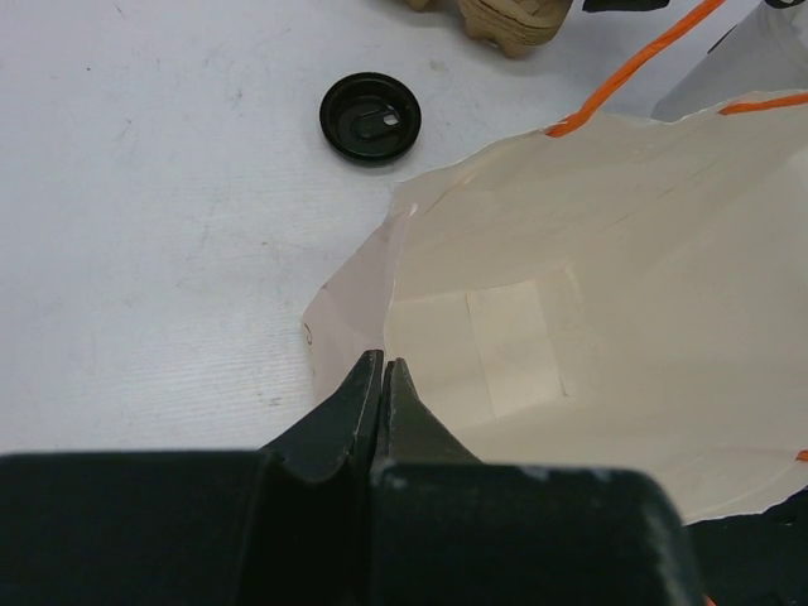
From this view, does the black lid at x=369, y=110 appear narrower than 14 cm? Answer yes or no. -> yes
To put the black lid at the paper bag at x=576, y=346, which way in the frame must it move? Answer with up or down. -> down
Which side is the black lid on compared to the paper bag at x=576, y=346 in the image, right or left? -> left
